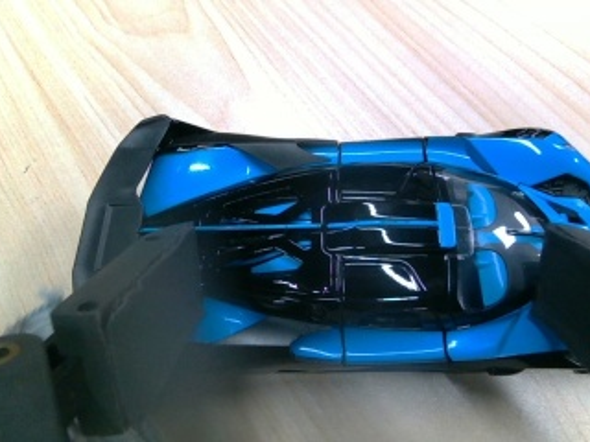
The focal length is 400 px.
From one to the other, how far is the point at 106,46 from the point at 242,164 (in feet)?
0.356

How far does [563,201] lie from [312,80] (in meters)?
0.099

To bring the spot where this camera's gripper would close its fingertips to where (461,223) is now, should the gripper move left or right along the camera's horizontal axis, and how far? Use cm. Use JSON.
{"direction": "right", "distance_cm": 2.2}

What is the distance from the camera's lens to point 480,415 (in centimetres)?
10.6

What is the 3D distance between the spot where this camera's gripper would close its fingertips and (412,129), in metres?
0.057

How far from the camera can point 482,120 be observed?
0.465ft

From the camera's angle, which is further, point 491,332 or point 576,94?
point 576,94

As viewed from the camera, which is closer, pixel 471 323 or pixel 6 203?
pixel 471 323

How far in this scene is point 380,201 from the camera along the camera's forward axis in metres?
0.097

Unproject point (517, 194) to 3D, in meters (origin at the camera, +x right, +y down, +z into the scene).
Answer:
(0.061, -0.007, 0.105)

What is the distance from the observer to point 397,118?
146mm

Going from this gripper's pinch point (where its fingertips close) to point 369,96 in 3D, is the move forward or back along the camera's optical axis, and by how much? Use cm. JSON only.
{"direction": "forward", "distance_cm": 4.0}

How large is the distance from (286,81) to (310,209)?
0.078m

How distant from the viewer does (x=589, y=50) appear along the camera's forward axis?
14.8 centimetres

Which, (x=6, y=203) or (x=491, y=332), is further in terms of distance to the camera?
(x=6, y=203)

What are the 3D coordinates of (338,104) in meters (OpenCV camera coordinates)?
(0.017, -0.045, 0.152)

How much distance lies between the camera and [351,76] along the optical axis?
0.512 ft

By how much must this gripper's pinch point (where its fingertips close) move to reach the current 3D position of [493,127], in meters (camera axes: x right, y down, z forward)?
(0.053, -0.040, 0.029)

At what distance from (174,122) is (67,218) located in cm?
6.2

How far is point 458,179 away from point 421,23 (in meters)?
0.093

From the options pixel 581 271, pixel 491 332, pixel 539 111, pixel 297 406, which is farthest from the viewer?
pixel 539 111

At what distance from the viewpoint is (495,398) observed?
0.107m

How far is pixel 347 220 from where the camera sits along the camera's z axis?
0.095 m

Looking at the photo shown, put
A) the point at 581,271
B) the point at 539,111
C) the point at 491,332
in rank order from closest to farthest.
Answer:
the point at 581,271 → the point at 491,332 → the point at 539,111

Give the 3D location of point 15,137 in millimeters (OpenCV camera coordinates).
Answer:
(-106, -32, 163)

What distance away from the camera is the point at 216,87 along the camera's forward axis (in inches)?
6.36
